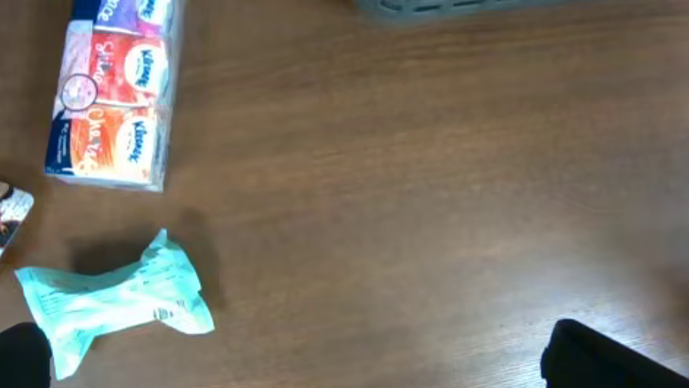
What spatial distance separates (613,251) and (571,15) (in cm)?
21.5

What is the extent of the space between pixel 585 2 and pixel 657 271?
0.249 meters

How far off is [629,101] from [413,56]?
20.3cm

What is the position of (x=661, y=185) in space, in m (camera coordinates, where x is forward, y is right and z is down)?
(0.436, 0.280, -0.008)

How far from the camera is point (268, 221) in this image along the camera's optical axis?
0.382 metres

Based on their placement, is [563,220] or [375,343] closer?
[375,343]

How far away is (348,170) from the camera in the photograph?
1.300ft

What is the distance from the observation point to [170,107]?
367mm

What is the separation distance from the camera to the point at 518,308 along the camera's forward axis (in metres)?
0.404

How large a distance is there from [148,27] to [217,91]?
0.245 ft

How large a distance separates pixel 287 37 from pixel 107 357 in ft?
0.966

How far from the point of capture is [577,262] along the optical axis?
41.6 centimetres

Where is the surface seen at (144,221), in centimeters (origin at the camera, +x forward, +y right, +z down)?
(36.7, -15.9, 2.2)

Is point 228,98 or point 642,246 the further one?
point 642,246

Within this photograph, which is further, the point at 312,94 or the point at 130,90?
the point at 312,94

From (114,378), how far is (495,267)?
0.314m

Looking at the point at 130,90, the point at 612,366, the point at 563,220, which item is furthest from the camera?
the point at 563,220

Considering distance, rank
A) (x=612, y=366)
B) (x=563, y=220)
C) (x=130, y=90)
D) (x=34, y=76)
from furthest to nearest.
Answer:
(x=563, y=220) > (x=34, y=76) > (x=130, y=90) > (x=612, y=366)

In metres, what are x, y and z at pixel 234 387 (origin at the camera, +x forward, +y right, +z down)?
(0.364, -0.085, 0.148)

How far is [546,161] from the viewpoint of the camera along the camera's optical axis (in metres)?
0.423

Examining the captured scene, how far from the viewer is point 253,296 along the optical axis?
373 mm

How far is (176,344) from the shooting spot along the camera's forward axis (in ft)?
1.183

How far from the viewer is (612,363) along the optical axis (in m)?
0.081
